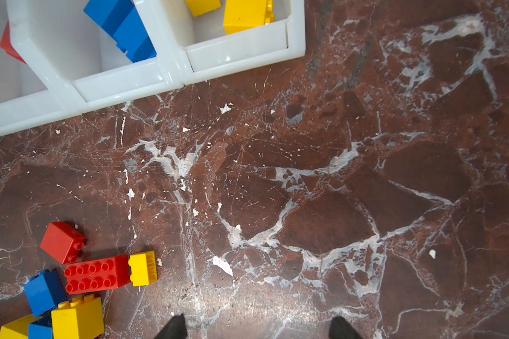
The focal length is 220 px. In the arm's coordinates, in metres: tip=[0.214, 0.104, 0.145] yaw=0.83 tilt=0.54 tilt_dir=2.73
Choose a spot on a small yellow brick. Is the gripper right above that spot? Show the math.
Small yellow brick: at (142, 260)
Spot straight below the gripper: (279, 255)
Error right in the image ≈ -0.145 m
Error up in the image ≈ -0.006 m
Image right, in the arm's axes = (cos(yaw), sin(yaw)) = (cos(0.83), sin(0.83)) = (0.675, 0.738)
Image up, in the arm's axes = (-sin(yaw), cos(yaw)) = (-0.738, 0.675)
Move = error right × image right + error up × image up = -0.145 × (0.675, 0.738) + (-0.006) × (-0.738, 0.675) = (-0.093, -0.111) m
New position = tip + move = (0.214, 0.104) + (-0.093, -0.111) = (0.121, -0.007) m
Length of the move = √((-0.093)² + (-0.111)²) = 0.145 m
Lined up (within 0.02 m)? 0.145 ≥ 0.02, so no
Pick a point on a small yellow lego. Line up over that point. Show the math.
Small yellow lego: at (78, 316)
Spot straight below the gripper: (279, 255)
Error right in the image ≈ -0.211 m
Error up in the image ≈ -0.059 m
Image right, in the arm's axes = (cos(yaw), sin(yaw)) = (cos(0.83), sin(0.83)) = (0.675, 0.738)
Image up, in the arm's axes = (-sin(yaw), cos(yaw)) = (-0.738, 0.675)
Move = error right × image right + error up × image up = -0.211 × (0.675, 0.738) + (-0.059) × (-0.738, 0.675) = (-0.099, -0.196) m
New position = tip + move = (0.214, 0.104) + (-0.099, -0.196) = (0.115, -0.092) m
Length of the move = √((-0.099)² + (-0.196)²) = 0.220 m
Lined up to begin with (within 0.02 m)? 0.220 ≥ 0.02, so no
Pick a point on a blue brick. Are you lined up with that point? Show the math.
Blue brick: at (45, 292)
Spot straight below the gripper: (279, 255)
Error right in the image ≈ -0.272 m
Error up in the image ≈ -0.044 m
Image right, in the arm's axes = (cos(yaw), sin(yaw)) = (cos(0.83), sin(0.83)) = (0.675, 0.738)
Image up, in the arm's axes = (-sin(yaw), cos(yaw)) = (-0.738, 0.675)
Move = error right × image right + error up × image up = -0.272 × (0.675, 0.738) + (-0.044) × (-0.738, 0.675) = (-0.151, -0.230) m
New position = tip + move = (0.214, 0.104) + (-0.151, -0.230) = (0.063, -0.126) m
Length of the move = √((-0.151)² + (-0.230)²) = 0.275 m
Lined up (within 0.02 m)? 0.275 ≥ 0.02, so no
